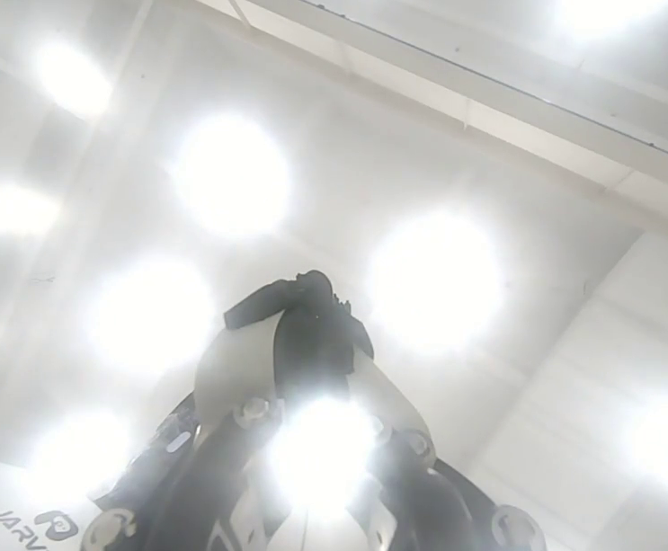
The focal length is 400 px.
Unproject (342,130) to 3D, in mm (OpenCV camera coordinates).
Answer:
(110, -2167, 6598)

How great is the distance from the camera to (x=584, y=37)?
235.61 inches

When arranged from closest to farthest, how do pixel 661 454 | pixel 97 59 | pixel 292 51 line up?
pixel 661 454, pixel 292 51, pixel 97 59

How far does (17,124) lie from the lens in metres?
8.513

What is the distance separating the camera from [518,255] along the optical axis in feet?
19.698

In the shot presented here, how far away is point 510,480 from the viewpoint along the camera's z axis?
18.262ft

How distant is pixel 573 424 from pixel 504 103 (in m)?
4.395

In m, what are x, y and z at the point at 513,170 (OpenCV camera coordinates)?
(2.575, -1.435, 6.105)

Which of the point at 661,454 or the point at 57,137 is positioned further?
the point at 57,137

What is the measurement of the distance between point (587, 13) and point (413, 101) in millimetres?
2480

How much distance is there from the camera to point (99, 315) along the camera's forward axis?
7.331 metres

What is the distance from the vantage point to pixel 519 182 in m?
6.095

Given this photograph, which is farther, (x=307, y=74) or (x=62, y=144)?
(x=62, y=144)

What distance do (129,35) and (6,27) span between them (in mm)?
3024

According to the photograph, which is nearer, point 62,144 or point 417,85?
point 417,85

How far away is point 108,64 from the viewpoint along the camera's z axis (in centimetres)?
792.0

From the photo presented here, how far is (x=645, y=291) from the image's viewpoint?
18.579 feet

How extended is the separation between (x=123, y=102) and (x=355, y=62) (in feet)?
14.400

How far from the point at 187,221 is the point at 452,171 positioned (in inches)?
174.23

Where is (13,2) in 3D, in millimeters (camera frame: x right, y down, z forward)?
(-6343, -5276, 8522)

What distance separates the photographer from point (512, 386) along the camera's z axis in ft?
19.001

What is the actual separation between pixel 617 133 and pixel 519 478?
4646 mm

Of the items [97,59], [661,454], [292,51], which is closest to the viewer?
[661,454]
